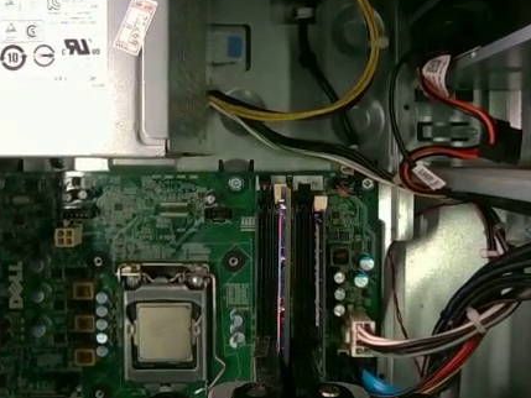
Would cropping away the right half of the photo leave the CPU socket in it?
Yes
If the right half of the photo were blacked out, could you still see the CPU socket?
Yes
